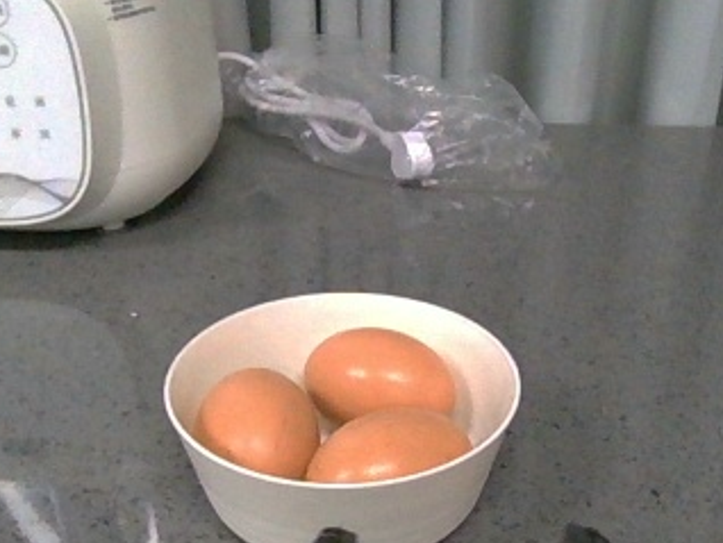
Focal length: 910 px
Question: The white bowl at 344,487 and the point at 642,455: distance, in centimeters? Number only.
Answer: 14.3

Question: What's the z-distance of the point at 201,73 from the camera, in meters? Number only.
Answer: 0.557

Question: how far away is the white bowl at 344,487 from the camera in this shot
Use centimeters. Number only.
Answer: 25.1

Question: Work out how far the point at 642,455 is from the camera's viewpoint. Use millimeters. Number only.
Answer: 340

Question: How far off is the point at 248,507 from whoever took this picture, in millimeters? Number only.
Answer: 271

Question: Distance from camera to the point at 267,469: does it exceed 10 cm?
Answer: yes

